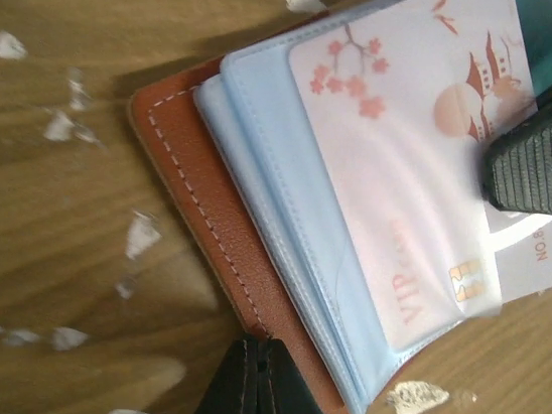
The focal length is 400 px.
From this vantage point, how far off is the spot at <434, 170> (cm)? 10.2
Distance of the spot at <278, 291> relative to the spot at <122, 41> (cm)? 6.4
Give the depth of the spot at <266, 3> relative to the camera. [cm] 9.6
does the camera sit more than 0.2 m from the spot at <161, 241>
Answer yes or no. No.
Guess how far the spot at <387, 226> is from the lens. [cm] 10.1
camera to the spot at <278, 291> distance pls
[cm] 9.4
